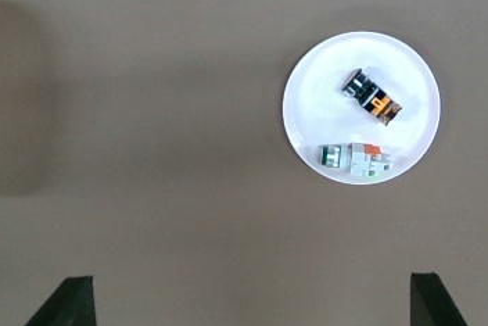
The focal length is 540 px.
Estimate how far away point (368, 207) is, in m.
0.672
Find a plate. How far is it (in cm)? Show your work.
Pixel: (322, 115)
Endpoints: (283, 108), (440, 108)
Size in pixels = 440 - 283 = 157 px
Physical size ≈ 18.5 cm
Depth = focal length × physical size / size in pixels = 540 × 18.5 / 157 = 63.6 cm
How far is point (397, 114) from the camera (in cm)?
64.0
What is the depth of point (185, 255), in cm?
70.1
